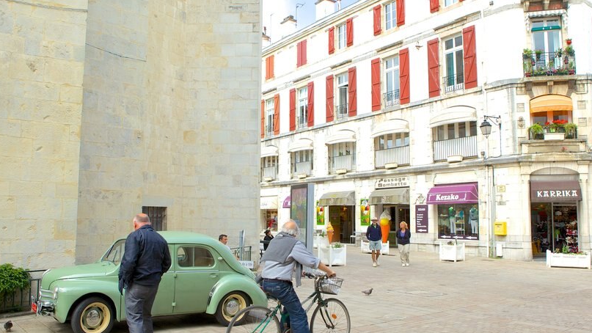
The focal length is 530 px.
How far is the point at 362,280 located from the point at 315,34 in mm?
22144

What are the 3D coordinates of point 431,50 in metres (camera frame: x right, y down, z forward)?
(6.60, -5.66, 25.61)

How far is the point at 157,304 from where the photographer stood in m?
7.64

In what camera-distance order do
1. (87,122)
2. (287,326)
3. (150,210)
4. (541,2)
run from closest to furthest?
(287,326) → (87,122) → (150,210) → (541,2)

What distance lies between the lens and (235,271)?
8425mm

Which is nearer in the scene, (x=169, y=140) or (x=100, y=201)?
(x=100, y=201)

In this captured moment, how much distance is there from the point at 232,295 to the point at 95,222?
4.47 metres

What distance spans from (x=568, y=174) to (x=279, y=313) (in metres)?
18.4

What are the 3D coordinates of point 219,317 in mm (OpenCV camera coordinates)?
(-1171, 2314, 8133)

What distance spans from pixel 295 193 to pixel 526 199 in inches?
561

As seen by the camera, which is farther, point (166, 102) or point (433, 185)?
point (433, 185)

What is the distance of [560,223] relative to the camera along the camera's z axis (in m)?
22.3

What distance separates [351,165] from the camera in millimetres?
30707

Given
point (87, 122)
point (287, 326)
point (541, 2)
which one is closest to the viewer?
point (287, 326)

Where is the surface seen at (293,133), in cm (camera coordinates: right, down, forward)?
(-20, -220, 3555)

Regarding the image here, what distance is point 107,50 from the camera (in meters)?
11.5

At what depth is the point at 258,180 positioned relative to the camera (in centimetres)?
1488

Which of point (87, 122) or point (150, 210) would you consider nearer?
point (87, 122)

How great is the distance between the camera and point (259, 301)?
8.37m

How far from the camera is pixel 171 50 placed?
45.9 ft

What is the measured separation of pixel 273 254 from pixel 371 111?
2377cm

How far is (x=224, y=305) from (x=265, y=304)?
844mm

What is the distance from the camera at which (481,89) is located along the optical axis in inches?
919
